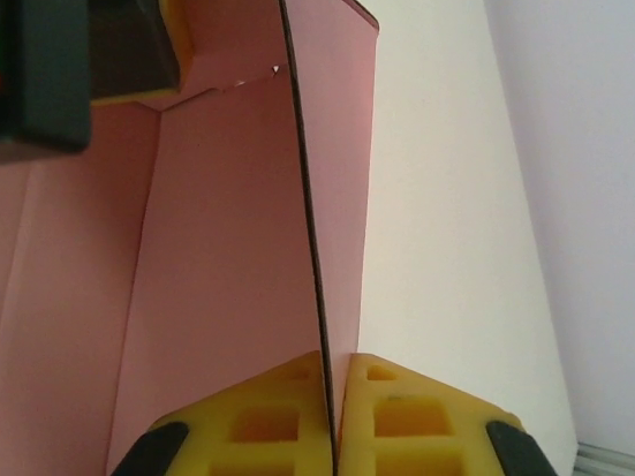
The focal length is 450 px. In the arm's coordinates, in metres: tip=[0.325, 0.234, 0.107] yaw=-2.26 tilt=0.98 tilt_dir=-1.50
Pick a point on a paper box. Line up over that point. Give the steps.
Paper box: pixel (148, 271)
Where the gripper would land: (133, 329)
Gap right in the image ≈ 0.004 m
Gap up in the image ≈ 0.020 m
Image right, in the arm's axes = (cos(yaw), sin(yaw)) = (cos(-2.26), sin(-2.26)) = (-0.636, -0.772)
Image up, in the arm's axes = (-sin(yaw), cos(yaw)) = (0.772, -0.636)
Move = gap right * image right + gap up * image up = 0.004 * (-0.636, -0.772) + 0.020 * (0.772, -0.636) = (0.013, -0.016) m
Target = tip + move = (0.325, 0.234) + (0.013, -0.016) = (0.338, 0.218) m
Distance to move = sqrt(0.013^2 + (-0.016)^2) = 0.021 m
Lined up before moving (within 0.02 m)? 0.021 >= 0.02, so no
